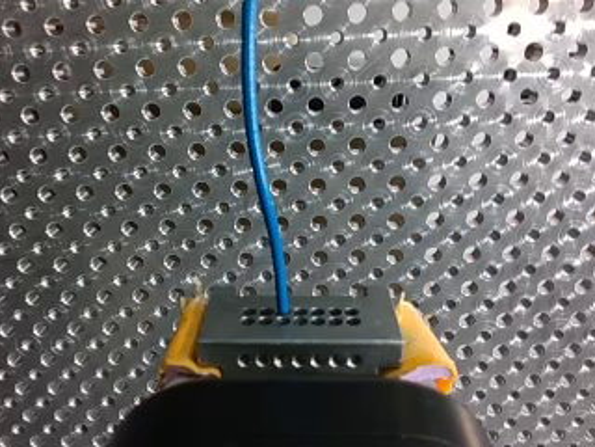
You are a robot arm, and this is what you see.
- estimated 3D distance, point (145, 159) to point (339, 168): 9.8 cm
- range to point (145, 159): 28.3 cm
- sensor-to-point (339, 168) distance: 28.6 cm
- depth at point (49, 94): 27.4 cm
